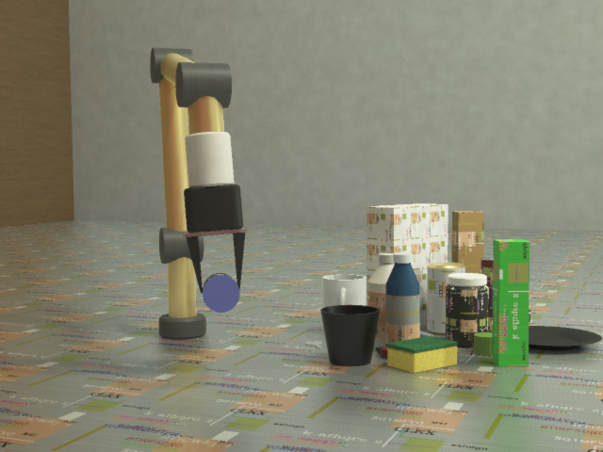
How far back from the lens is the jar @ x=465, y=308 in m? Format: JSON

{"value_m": 1.37}

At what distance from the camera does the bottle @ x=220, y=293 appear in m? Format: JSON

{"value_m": 1.12}

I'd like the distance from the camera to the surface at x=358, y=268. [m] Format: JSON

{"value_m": 2.47}

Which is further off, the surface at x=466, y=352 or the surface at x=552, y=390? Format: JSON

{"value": "surface at x=466, y=352"}

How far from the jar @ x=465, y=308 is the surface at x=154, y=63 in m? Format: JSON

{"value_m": 0.69}

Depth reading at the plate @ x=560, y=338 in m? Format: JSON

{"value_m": 1.43}

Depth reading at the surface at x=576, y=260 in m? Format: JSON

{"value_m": 2.65}

